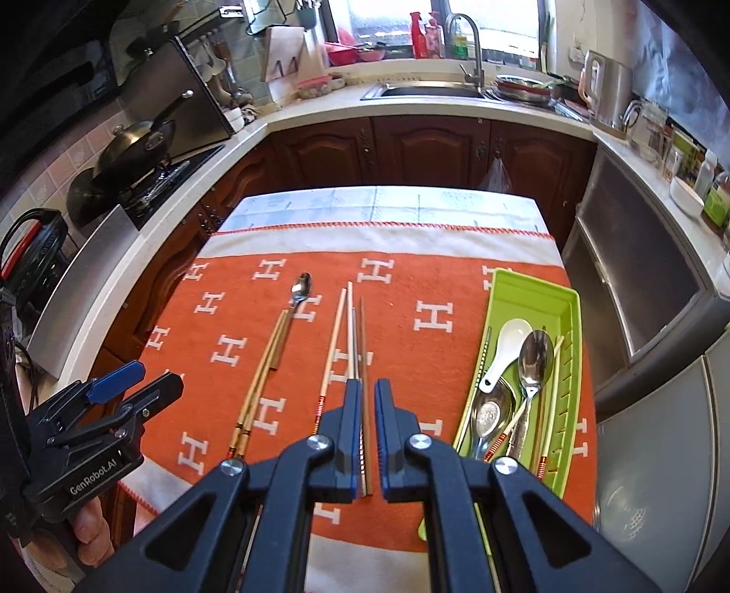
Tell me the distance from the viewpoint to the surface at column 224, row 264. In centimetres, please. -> 45.5
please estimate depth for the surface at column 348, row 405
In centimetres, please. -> 9.9
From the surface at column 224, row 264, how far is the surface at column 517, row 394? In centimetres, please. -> 49.4
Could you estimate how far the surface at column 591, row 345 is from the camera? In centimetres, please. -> 65.9
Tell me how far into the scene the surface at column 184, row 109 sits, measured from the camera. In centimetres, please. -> 57.3
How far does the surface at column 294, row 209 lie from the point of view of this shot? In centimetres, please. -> 52.7
